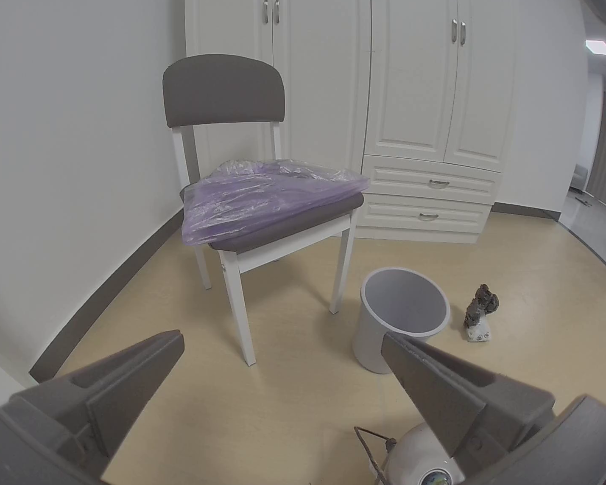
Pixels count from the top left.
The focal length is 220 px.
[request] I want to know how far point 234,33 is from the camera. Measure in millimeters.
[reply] ~640 mm
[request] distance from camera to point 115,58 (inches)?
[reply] ~19.4 in
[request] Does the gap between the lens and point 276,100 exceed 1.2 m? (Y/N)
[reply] N
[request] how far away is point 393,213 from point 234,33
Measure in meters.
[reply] ~1.108 m
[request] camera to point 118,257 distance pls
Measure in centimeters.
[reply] ~73.6 cm
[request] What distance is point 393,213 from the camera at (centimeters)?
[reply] ~108.1 cm
